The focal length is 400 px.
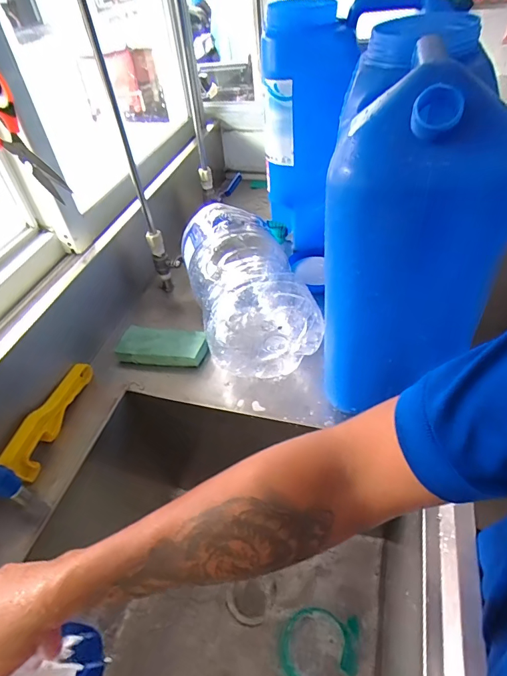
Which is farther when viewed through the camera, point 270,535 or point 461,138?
point 461,138

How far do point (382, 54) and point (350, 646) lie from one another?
88.2 centimetres

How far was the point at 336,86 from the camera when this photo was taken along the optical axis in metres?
0.636

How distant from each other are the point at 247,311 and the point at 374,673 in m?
0.644

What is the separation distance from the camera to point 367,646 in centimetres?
69.4

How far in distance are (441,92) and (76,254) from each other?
61.8cm

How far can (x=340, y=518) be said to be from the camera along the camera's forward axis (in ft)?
0.921

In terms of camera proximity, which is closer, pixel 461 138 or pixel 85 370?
pixel 461 138

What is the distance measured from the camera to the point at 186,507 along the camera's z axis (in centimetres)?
29.0

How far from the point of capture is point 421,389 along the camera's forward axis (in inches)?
9.99

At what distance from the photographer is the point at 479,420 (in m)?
0.217

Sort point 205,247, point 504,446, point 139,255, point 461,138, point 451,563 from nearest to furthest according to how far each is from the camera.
point 504,446, point 461,138, point 451,563, point 205,247, point 139,255

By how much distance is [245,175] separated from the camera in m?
1.147

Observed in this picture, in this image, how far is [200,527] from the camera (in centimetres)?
27.8

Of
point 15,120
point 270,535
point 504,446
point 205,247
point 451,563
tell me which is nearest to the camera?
point 504,446

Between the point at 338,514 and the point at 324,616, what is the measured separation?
59.1 centimetres

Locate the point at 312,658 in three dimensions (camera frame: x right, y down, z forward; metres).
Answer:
(0.101, 0.546, 0.683)

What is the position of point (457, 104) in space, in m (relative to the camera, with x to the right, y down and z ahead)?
(0.155, -0.178, 0.305)

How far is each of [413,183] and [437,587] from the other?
0.405 m

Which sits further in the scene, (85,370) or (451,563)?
(85,370)

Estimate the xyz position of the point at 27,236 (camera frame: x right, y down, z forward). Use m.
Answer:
(-0.391, -0.175, 0.693)

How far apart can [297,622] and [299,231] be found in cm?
74.7

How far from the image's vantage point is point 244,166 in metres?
1.153
